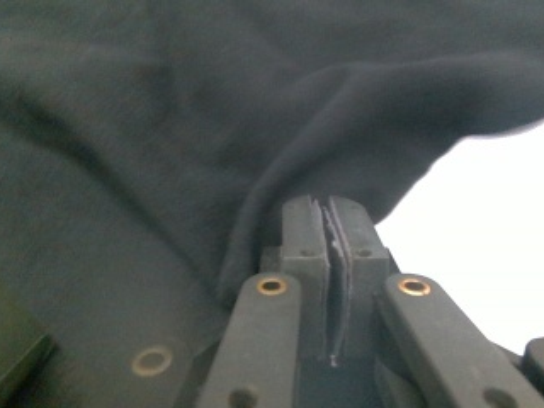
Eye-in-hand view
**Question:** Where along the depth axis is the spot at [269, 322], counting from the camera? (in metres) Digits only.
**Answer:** 0.062

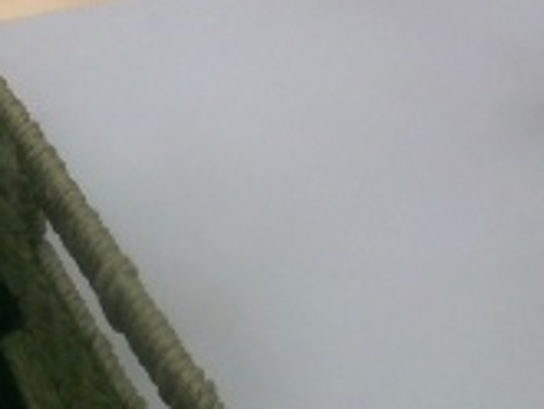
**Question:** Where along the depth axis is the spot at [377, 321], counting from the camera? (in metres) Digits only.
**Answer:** 0.322

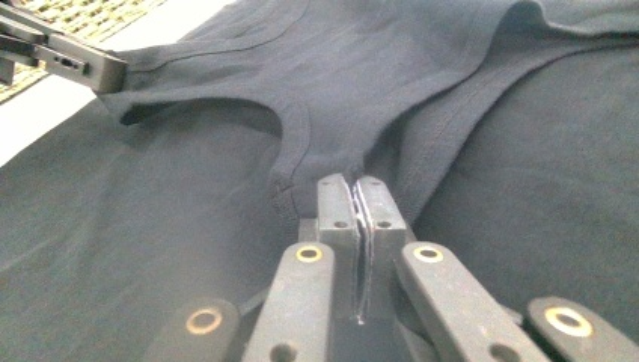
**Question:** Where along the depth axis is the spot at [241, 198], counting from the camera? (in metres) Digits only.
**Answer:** 0.182

